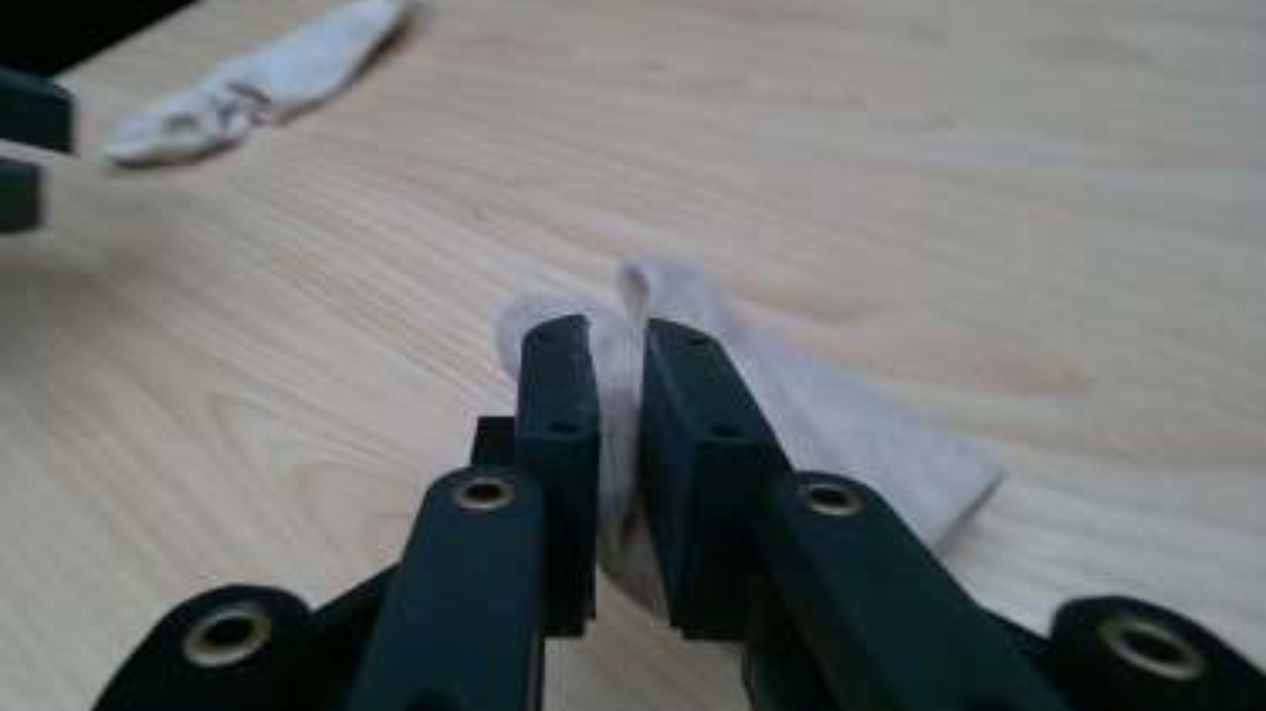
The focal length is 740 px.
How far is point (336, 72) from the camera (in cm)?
35.6
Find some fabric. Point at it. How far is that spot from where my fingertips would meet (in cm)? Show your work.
Where the fingertips would meet: at (612, 398), depth ~ 11.2 cm
Fabric: at (299, 72), depth ~ 36.7 cm
Forward = object depth - fingertip depth = 36.7 - 11.2 = 25.5 cm
Right of the fingertips ~ -13.6 cm
Down from the fingertips ~ -14.8 cm
Total distance = sqrt(forward**2 + right**2 + down**2) = sqrt(25.5**2 + (-13.6)**2 + (-14.8)**2) = 32.5 cm
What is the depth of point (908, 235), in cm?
22.0
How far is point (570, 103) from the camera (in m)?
0.308
